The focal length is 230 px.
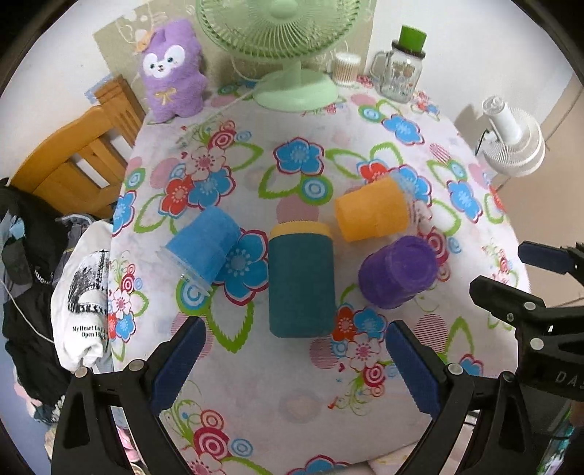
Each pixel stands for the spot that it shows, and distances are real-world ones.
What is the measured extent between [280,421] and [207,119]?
50.3 cm

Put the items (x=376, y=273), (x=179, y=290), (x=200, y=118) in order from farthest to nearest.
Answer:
(x=200, y=118), (x=179, y=290), (x=376, y=273)

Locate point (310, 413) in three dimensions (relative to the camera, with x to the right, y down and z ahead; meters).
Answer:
(0.019, 0.180, 0.208)

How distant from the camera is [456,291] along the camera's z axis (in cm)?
24.9

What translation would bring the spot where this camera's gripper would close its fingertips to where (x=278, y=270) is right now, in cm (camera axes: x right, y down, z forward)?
(-1.4, -2.0, 8.1)

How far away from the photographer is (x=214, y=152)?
327 millimetres

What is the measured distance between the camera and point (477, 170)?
323 millimetres

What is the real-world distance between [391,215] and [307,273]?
0.11 m

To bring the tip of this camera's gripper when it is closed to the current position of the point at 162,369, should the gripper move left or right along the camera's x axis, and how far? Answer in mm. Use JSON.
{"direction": "left", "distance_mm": 50}

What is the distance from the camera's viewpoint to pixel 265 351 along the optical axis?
23.3 centimetres

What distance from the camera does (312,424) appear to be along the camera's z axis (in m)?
0.20

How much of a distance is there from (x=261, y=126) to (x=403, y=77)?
31.7 centimetres

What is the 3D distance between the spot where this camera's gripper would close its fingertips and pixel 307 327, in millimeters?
74

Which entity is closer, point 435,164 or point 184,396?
point 184,396

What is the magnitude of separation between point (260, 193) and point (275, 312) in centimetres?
17.0

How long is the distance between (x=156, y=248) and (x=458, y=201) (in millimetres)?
477

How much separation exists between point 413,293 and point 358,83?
502 mm

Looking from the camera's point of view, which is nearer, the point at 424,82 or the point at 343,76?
the point at 343,76

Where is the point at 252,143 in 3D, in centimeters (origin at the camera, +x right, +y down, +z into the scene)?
(-6.7, -18.1, 33.0)

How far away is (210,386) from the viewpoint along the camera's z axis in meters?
0.22

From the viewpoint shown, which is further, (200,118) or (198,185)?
(200,118)

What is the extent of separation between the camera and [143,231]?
28.3 centimetres

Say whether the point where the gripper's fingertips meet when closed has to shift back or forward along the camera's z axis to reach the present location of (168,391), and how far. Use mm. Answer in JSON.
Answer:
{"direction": "back", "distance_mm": 65}

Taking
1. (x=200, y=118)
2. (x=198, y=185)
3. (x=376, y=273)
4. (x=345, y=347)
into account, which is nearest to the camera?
(x=376, y=273)

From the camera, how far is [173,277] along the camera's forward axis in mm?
260

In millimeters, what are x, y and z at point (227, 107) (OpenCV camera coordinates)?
(-135, -298, 370)

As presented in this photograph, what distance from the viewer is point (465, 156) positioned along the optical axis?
33.3 centimetres
